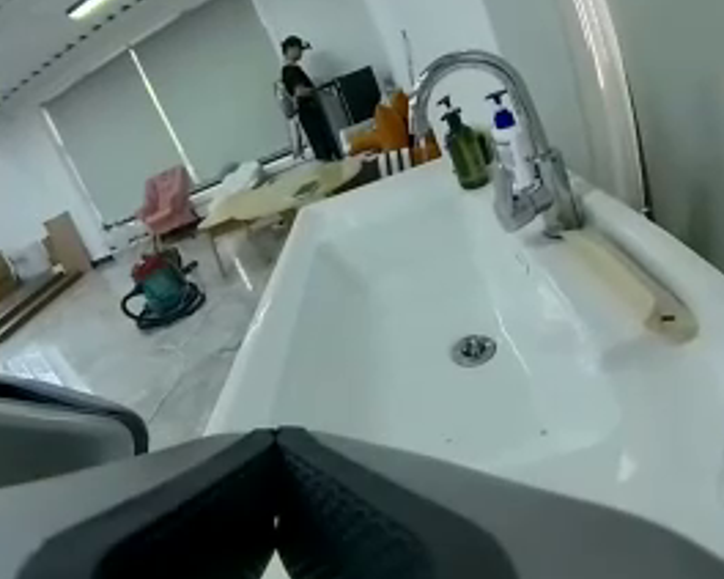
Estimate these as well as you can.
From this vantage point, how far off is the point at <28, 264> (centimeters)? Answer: Roughly 465.5 cm from the viewpoint.
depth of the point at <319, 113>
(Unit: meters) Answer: It's about 4.004 m away.
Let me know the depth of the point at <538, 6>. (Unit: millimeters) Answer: It's about 622 mm away.
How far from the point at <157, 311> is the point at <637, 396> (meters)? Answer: It's about 3.139 m.
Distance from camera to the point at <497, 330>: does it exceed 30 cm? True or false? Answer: True
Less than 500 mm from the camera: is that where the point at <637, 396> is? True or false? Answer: True
